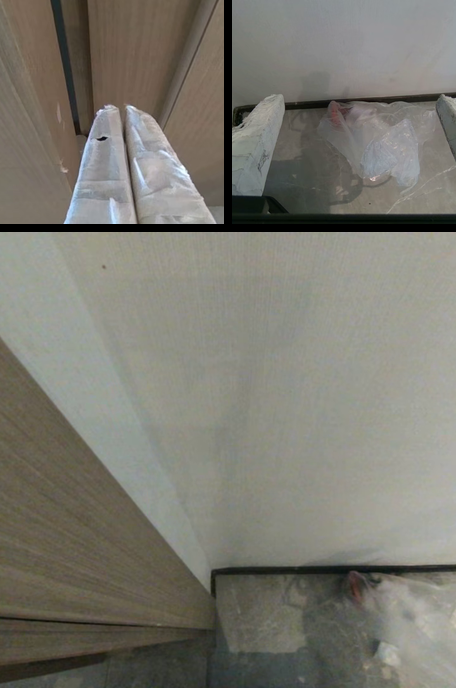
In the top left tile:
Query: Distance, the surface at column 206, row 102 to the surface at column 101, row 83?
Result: About 7.5 centimetres, straight-line.
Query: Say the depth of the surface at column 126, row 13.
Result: The surface at column 126, row 13 sits about 19.5 centimetres away.
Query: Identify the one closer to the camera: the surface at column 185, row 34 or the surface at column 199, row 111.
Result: I'd say the surface at column 185, row 34.
